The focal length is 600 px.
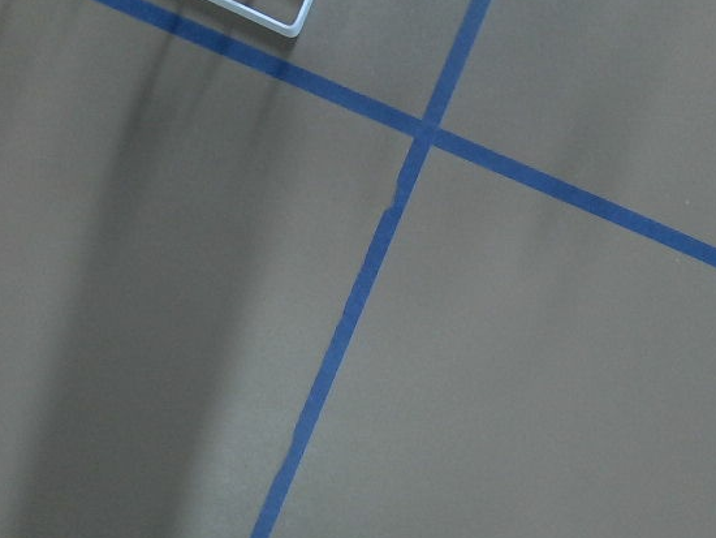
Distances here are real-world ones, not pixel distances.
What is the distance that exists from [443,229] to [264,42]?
0.445 feet

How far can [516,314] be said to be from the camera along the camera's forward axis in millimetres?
334

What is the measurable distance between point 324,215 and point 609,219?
0.157 metres

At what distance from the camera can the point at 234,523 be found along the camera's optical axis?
339 mm

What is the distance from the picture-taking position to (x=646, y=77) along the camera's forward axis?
325mm

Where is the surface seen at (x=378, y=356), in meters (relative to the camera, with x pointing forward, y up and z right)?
(0.333, -0.049, 0.011)

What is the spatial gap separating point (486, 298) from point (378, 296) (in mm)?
60

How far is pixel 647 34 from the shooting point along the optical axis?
323mm

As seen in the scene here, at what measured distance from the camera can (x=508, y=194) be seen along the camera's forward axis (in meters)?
0.328

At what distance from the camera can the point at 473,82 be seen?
32.2cm

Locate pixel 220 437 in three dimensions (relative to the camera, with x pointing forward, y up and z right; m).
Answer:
(0.334, -0.093, -0.076)

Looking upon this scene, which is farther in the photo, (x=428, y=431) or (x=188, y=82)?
(x=428, y=431)

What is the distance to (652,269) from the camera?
335 millimetres

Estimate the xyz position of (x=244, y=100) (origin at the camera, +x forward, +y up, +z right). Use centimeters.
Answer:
(31.9, 8.8, -6.0)

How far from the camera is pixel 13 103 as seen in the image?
1.033ft

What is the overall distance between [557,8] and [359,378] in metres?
0.225

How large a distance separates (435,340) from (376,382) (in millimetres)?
40

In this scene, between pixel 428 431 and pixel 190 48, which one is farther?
pixel 428 431

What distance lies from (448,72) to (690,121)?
0.137 m

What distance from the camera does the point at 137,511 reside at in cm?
33.6
